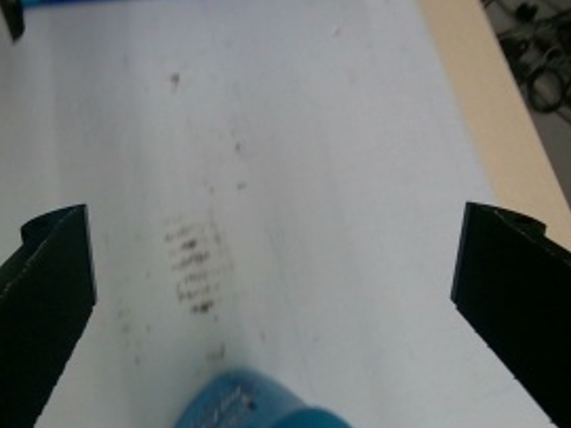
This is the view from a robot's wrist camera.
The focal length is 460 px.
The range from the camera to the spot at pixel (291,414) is 17.0 centimeters.
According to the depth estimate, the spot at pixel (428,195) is 39.8 centimeters from the camera.
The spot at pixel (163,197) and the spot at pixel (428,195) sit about 21.8 centimeters from each other.
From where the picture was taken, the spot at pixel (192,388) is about 30.5 centimeters away.
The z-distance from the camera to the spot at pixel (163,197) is 33.0 centimeters.
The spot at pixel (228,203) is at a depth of 34.4 centimeters.
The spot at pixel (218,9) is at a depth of 38.5 centimeters.
